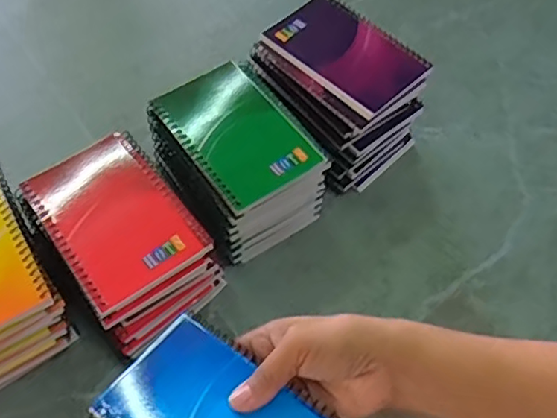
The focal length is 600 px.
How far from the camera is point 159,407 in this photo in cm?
36.0

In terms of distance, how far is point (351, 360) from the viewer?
1.136ft

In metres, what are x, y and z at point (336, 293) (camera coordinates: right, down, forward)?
(0.047, 0.069, 0.481)

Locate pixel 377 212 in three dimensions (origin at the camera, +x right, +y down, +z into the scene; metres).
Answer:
(0.087, 0.003, 0.521)

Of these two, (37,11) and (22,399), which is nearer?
(22,399)

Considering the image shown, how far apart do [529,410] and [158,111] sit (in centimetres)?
33.8

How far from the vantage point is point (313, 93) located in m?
0.498

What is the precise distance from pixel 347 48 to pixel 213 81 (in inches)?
4.69

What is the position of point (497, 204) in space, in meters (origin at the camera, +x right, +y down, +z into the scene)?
(0.199, -0.004, 0.537)

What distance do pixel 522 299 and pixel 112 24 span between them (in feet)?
1.661

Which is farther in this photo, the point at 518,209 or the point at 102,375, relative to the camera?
the point at 518,209

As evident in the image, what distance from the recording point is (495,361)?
34.2 cm

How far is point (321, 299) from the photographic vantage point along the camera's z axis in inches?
18.84

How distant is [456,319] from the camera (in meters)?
0.474

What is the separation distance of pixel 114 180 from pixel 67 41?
0.276 meters

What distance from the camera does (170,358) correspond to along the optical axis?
38.5cm

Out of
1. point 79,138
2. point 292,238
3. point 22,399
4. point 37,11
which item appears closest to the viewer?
point 22,399

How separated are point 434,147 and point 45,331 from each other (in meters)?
0.371

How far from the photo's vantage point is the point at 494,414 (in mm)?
341

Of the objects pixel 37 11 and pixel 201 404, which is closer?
pixel 201 404

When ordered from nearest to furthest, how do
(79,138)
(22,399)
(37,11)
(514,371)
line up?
1. (514,371)
2. (22,399)
3. (79,138)
4. (37,11)

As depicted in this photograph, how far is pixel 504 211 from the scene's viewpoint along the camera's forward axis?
53.0 cm

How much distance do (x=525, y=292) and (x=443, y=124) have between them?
18.0 centimetres
